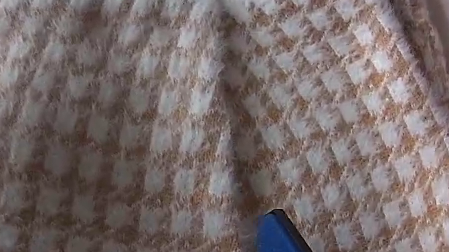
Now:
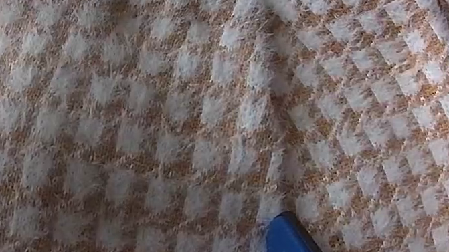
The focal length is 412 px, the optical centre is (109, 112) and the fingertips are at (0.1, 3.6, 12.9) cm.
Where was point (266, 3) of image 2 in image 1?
[222, 7]
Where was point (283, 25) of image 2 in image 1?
[238, 26]
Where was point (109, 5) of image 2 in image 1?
[83, 15]
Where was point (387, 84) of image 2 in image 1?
[337, 74]
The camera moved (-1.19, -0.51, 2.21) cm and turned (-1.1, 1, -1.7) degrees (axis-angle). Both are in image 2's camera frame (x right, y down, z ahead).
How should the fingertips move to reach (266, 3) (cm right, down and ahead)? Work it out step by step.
In image 1: (222, 7)
Lens distortion: too large to triangulate
Depth by eye ≈ 13.6 cm
Right of the camera ≈ 5.6 cm
Down from the camera ≈ -3.9 cm
From the fingertips = (right, down, depth) - fingertips = (5.6, -3.9, 13.6) - (0.1, 3.6, 12.9) = (5.5, -7.5, 0.7) cm
If I closed now, would that point be between the fingertips? no
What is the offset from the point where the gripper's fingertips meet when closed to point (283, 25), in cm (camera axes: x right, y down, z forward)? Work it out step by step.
In image 1: (238, 26)
Lens distortion: too large to triangulate
Depth by eye ≈ 13.5 cm
Right of the camera ≈ 6.2 cm
Down from the camera ≈ -3.1 cm
From the fingertips = (right, down, depth) - fingertips = (6.2, -3.1, 13.5) - (0.1, 3.6, 12.9) = (6.1, -6.7, 0.6) cm
If I closed now, would that point be between the fingertips? no
